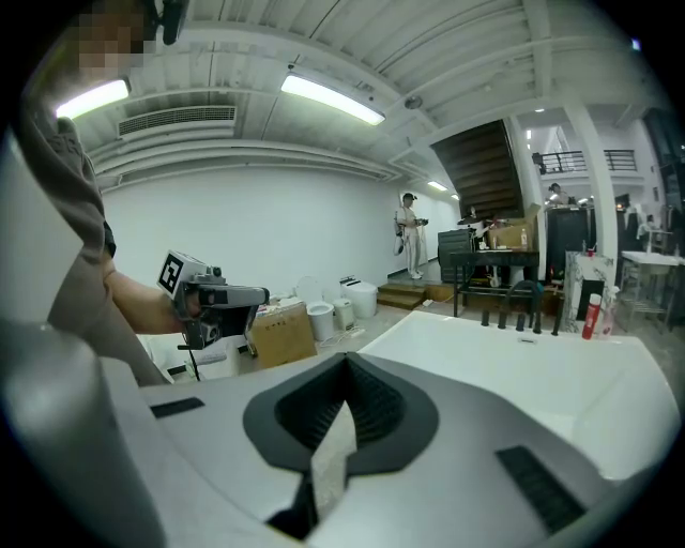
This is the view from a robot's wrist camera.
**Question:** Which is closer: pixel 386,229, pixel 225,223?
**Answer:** Pixel 225,223

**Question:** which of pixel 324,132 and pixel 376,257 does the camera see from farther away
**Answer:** Pixel 376,257

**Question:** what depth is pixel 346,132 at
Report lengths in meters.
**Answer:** 2.00 m

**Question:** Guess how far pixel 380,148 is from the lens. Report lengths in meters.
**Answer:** 2.52 m

